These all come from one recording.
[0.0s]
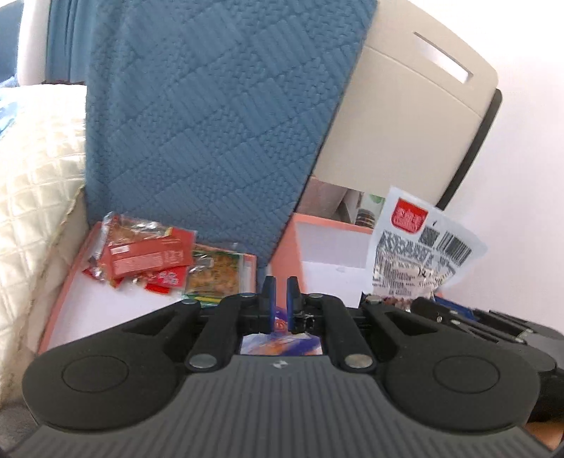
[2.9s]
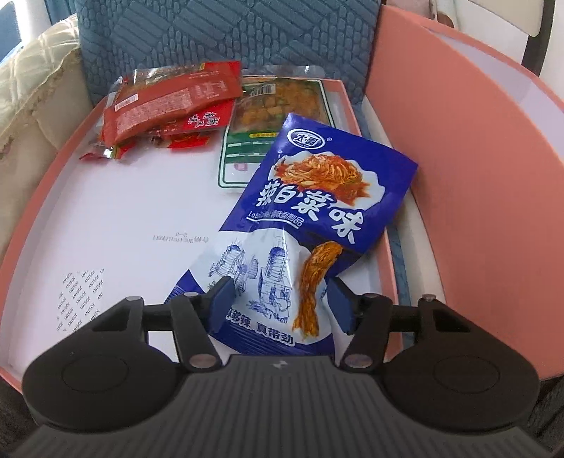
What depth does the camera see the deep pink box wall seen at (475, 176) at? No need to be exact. 5 inches.
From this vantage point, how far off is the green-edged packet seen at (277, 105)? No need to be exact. 9 inches.
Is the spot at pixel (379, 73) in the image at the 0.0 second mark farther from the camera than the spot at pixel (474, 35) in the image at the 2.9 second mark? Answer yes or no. No.
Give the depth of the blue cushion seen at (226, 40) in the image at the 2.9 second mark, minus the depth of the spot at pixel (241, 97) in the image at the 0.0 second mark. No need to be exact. -3 inches.
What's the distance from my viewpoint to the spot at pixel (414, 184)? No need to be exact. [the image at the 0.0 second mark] 18 inches.
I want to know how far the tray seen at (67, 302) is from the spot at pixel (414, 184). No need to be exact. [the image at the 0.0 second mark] 25 inches.
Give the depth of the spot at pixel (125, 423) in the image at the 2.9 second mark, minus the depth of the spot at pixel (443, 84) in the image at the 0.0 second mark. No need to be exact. -12 inches.
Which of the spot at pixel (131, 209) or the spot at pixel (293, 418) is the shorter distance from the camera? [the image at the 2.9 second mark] The spot at pixel (293, 418).
